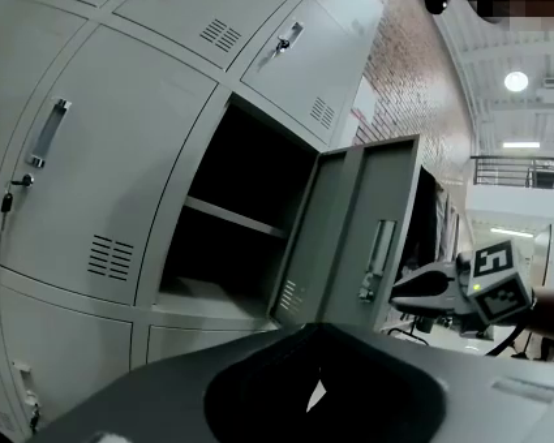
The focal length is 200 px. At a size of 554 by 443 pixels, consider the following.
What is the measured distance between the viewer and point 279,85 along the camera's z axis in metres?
0.386

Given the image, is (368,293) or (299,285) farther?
(299,285)

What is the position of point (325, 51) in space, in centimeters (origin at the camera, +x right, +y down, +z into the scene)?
(10.0, -45.6, 42.6)

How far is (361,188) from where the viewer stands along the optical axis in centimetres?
33.3

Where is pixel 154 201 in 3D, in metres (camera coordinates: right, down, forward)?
(-0.200, -0.034, 0.312)

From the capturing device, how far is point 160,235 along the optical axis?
0.321m

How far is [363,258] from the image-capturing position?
0.287m

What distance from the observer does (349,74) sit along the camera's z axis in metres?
0.485

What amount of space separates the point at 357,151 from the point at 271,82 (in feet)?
0.763

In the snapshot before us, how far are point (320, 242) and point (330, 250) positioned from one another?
43 mm

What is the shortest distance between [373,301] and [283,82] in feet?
1.521

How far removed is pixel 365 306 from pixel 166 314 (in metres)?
0.347

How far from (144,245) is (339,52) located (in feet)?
2.164

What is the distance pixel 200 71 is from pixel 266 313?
1.713 ft

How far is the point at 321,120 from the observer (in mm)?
456

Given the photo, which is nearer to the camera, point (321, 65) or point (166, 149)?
point (166, 149)

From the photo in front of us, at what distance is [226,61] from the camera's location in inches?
13.06

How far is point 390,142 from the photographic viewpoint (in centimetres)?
30.1

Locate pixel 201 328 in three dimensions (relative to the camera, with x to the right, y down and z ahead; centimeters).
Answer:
(-15.9, 20.9, 36.6)

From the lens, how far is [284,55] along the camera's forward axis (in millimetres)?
377

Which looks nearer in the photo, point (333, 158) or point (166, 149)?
point (166, 149)
